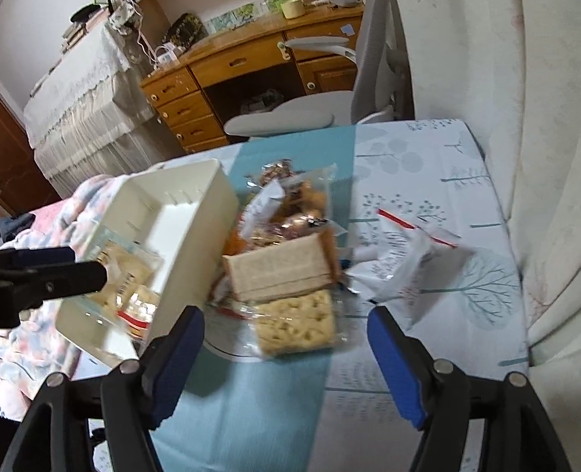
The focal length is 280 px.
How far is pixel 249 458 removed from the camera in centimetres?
22.8

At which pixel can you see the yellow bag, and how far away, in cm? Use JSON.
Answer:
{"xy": [298, 328], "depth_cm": 27.1}

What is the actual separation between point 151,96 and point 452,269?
5.030ft

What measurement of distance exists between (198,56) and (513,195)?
4.255ft

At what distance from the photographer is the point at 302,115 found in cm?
51.5

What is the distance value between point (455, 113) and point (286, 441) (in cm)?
54.6

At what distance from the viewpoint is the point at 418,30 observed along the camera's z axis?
32.1 centimetres

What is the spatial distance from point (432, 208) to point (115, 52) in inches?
65.69

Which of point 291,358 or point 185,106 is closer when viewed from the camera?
point 291,358

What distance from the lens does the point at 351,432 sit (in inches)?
8.64

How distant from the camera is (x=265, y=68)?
1066mm

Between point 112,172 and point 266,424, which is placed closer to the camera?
point 266,424

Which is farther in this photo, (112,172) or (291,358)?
(112,172)

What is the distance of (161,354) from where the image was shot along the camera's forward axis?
0.080 meters

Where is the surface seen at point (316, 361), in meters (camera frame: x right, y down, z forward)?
(0.028, 0.131, 0.273)

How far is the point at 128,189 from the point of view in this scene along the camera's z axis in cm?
46.9

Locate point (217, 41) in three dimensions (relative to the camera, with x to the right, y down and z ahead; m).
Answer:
(-0.353, -0.948, 1.103)

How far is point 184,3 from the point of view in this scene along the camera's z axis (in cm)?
116.7
